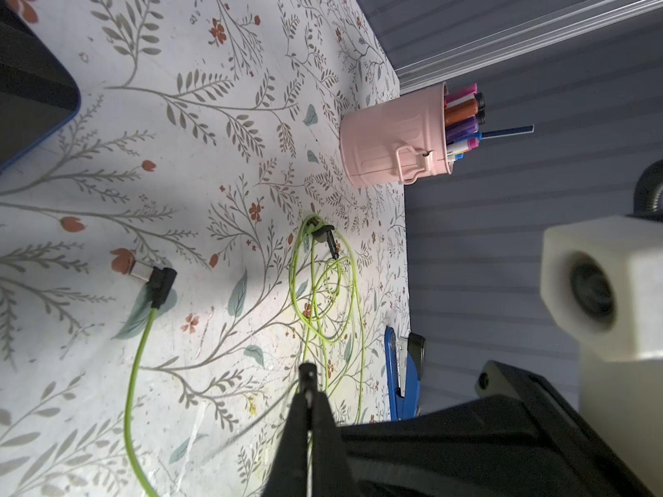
[INFO] camera depth of the spot at (13, 60): 8.9 centimetres
[INFO] range the spot at (395, 459) to the spot at (243, 221): 15.5 centimetres
[INFO] the spot at (233, 272) ↔ the spot at (565, 30) distance: 71.6 centimetres
[INFO] the spot at (565, 30) depth estimate: 54.3 centimetres
[INFO] the spot at (233, 272) depth: 18.3 centimetres
